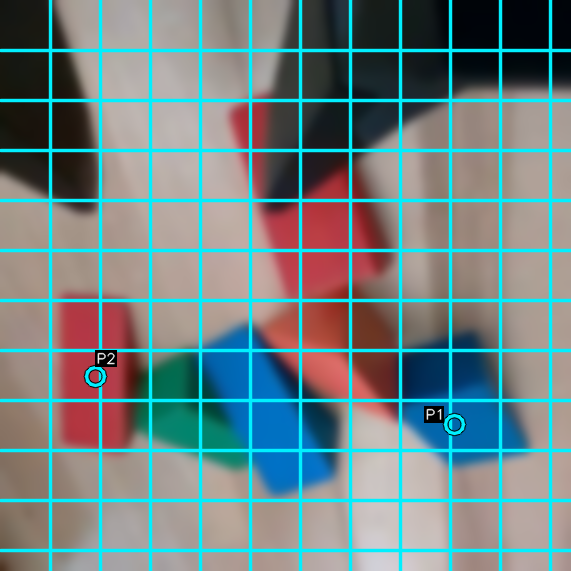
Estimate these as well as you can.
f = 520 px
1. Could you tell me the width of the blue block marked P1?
Best guess: 3.2 centimetres.
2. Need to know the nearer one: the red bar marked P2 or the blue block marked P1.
The blue block, by the look of it.
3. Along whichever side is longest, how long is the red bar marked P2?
I'd put the red bar marked P2 at 6.4 centimetres.
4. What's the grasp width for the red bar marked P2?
It's about 3.2 centimetres across.
